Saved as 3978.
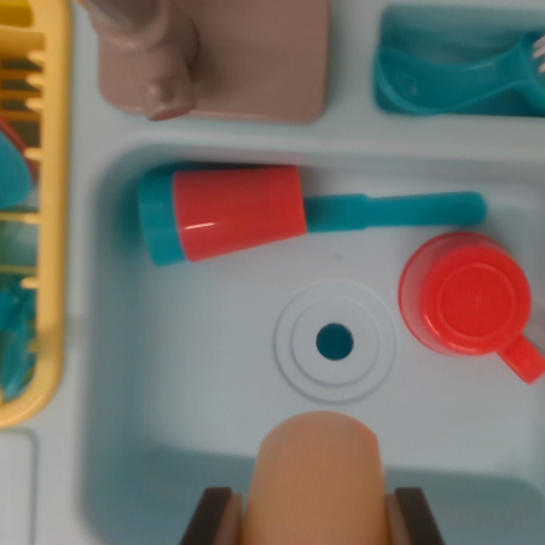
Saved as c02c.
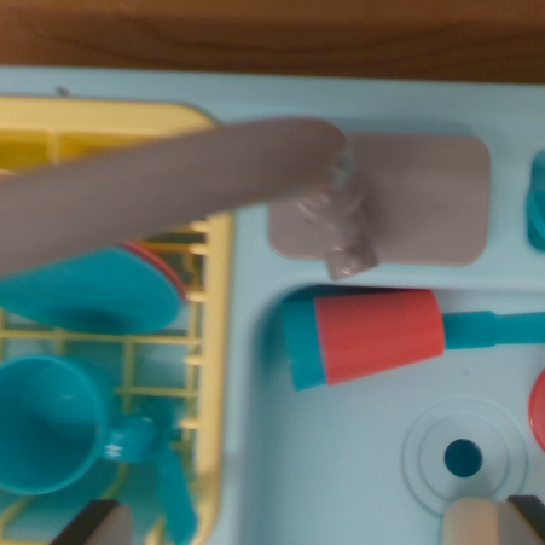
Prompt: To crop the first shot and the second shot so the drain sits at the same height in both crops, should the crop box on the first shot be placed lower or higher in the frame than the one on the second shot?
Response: higher

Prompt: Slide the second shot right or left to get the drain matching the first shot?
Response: left

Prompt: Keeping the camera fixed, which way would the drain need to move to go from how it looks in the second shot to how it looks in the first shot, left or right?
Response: left

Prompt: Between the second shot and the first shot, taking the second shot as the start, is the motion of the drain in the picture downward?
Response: no

